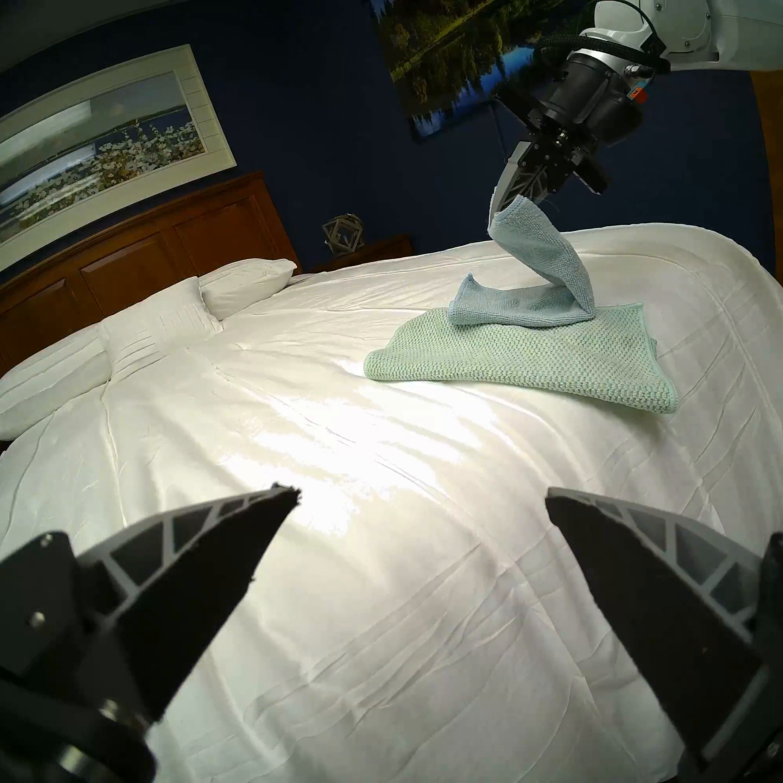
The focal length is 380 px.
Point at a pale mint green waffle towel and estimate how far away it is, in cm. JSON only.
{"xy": [602, 357], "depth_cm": 32.3}
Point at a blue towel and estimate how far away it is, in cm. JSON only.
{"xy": [521, 229], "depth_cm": 34.5}
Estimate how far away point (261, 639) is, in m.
0.184
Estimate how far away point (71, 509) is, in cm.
34.0
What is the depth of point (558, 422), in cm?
28.9
